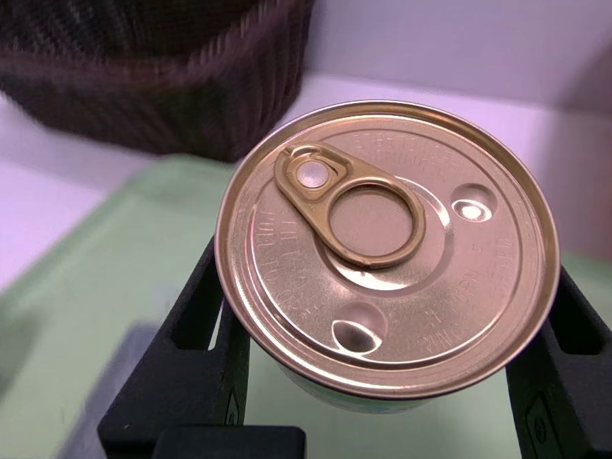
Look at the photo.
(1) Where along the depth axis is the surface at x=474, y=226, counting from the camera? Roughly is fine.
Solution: About 90 mm.
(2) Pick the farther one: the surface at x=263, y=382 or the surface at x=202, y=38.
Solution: The surface at x=202, y=38.
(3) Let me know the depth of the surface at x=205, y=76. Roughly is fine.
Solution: About 255 mm.
